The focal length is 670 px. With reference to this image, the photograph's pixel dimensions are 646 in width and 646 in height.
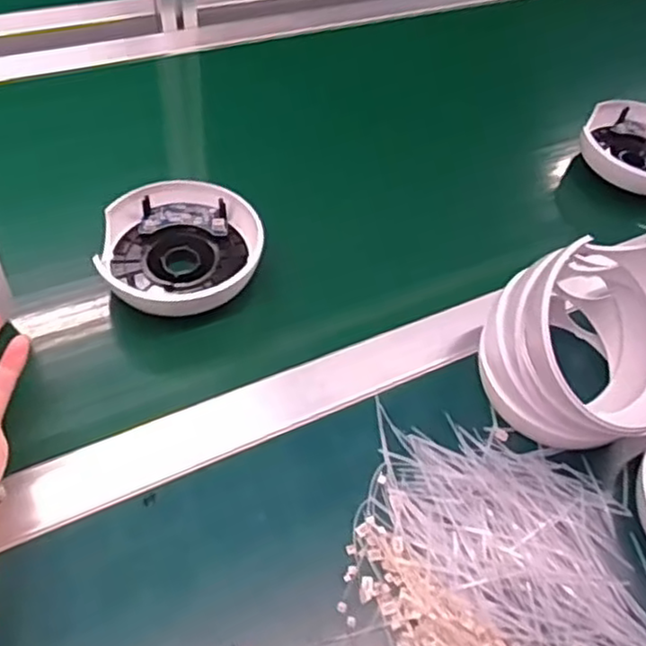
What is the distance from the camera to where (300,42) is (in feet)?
2.903

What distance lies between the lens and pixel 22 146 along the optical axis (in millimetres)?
661

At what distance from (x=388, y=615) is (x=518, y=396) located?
0.148 m

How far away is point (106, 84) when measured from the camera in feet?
2.227

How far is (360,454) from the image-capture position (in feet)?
1.429

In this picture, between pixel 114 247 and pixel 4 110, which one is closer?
pixel 114 247

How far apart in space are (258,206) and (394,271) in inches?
9.23

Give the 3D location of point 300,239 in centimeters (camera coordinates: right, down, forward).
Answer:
(-3.3, -12.8, 100.0)

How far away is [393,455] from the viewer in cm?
43.5

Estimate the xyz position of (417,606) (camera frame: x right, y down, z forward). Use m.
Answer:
(0.052, 0.153, 0.382)

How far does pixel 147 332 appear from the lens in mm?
514

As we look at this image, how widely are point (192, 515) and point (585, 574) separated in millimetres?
230

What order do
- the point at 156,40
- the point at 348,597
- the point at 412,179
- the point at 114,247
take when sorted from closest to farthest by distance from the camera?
the point at 348,597 < the point at 114,247 < the point at 156,40 < the point at 412,179

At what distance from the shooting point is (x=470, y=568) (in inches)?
15.52

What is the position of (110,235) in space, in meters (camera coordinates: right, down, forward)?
(-0.157, -0.066, 0.502)

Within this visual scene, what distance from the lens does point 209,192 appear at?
0.512 meters

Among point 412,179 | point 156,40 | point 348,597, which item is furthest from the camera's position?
point 412,179

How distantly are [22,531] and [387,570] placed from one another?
0.743ft

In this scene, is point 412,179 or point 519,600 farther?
point 412,179

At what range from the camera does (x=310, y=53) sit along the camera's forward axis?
0.882 metres

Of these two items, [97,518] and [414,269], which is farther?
[414,269]

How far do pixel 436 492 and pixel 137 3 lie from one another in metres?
0.625

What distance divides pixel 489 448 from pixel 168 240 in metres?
0.277
